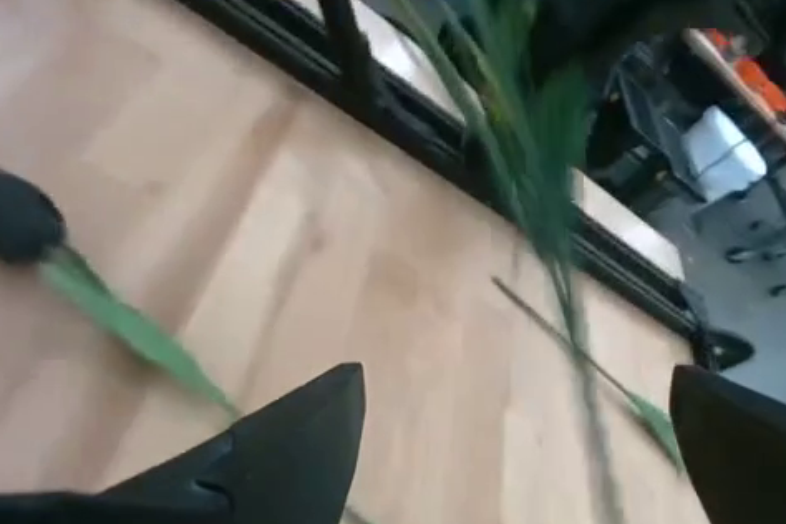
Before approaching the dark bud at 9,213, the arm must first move 226 mm left and 2 mm up.
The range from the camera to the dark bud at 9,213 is 248 mm.
